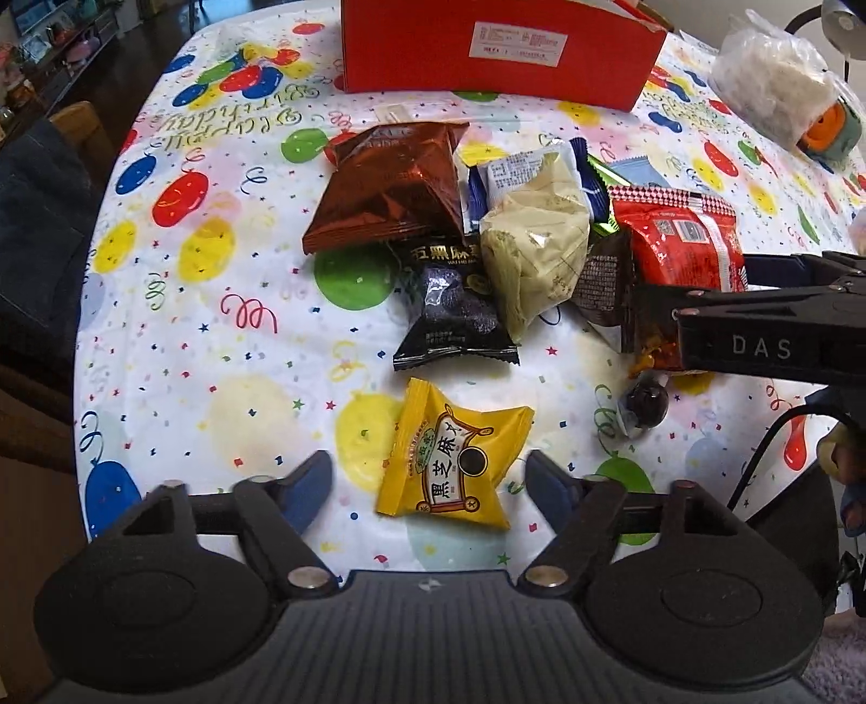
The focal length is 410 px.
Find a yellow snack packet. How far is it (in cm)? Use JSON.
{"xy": [452, 455], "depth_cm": 15.4}
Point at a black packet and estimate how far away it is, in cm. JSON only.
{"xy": [446, 287], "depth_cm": 17.7}
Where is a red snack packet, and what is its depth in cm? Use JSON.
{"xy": [392, 187], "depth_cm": 17.9}
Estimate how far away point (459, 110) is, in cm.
28.2
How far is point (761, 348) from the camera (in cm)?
10.1
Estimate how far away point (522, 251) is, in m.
0.15
